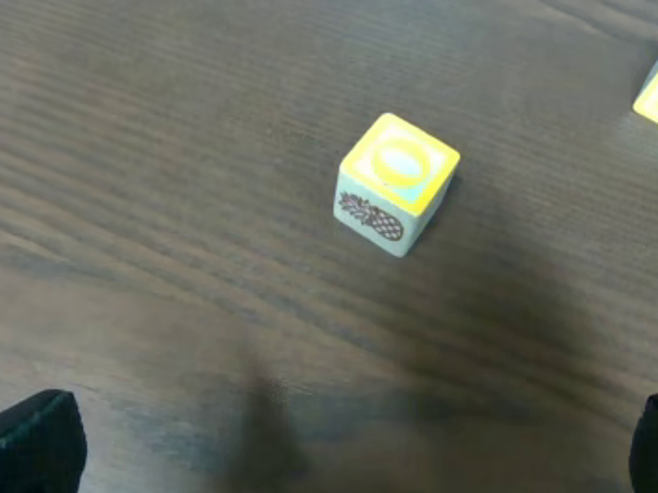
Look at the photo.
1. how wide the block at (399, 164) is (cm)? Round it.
3 centimetres.
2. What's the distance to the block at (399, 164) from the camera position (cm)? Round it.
19 centimetres.
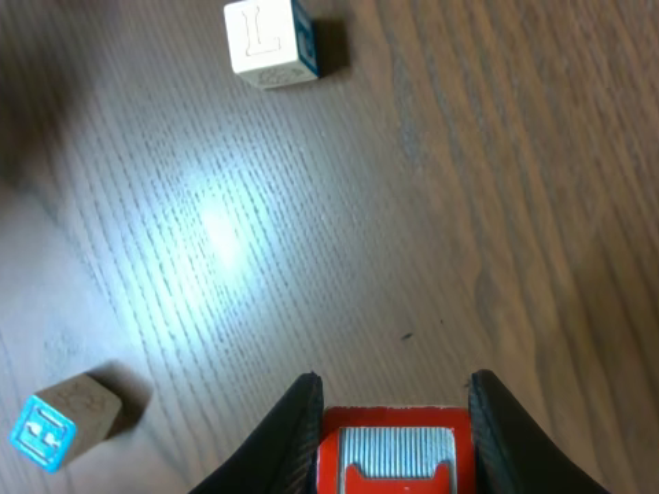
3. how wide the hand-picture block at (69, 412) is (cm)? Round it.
4 centimetres.
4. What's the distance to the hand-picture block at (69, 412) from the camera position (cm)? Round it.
22 centimetres.
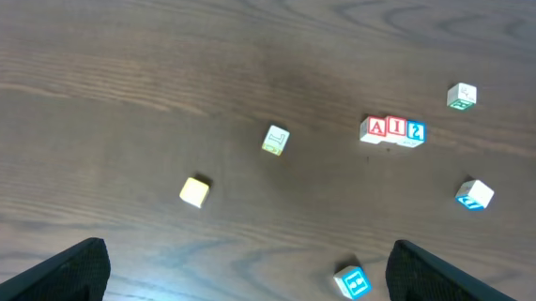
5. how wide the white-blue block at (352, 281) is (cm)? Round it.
4 centimetres.
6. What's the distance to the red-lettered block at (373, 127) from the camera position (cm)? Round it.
46 centimetres.
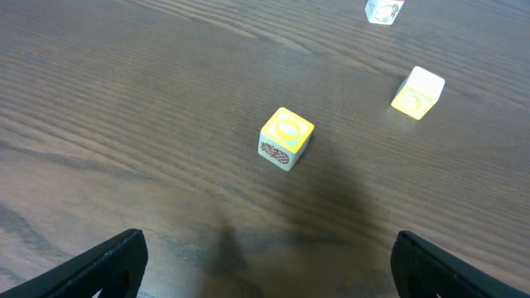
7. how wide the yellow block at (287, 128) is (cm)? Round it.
3 centimetres.
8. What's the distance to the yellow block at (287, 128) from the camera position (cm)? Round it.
19 centimetres.
